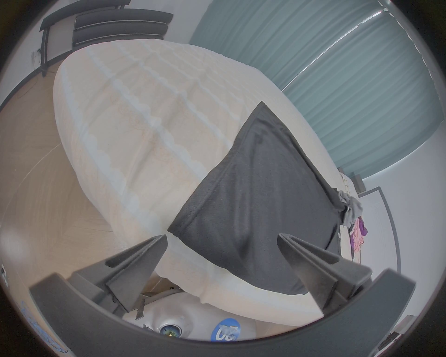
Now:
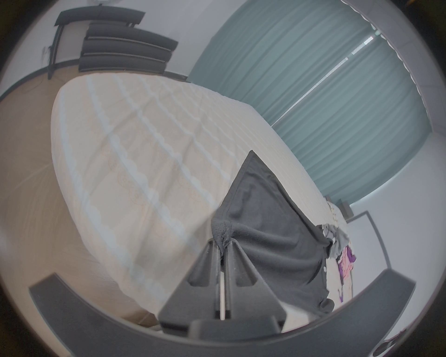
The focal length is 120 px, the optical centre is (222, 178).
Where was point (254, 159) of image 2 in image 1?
[265, 110]
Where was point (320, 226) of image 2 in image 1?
[335, 189]
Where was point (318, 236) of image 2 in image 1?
[333, 198]
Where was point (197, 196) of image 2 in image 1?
[204, 128]
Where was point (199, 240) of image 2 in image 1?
[206, 168]
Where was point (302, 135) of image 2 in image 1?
[314, 101]
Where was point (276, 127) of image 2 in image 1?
[286, 93]
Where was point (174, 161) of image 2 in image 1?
[178, 97]
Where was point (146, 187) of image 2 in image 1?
[148, 115]
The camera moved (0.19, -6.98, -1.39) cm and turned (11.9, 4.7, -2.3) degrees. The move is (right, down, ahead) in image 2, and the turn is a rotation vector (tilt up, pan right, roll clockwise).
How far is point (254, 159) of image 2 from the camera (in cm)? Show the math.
In image 1: (265, 110)
Lens distortion: too large to triangulate
Estimated depth ~ 38.9 cm
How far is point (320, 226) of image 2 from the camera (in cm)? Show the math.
In image 1: (335, 189)
Lens distortion: too large to triangulate
Estimated depth ~ 45.3 cm
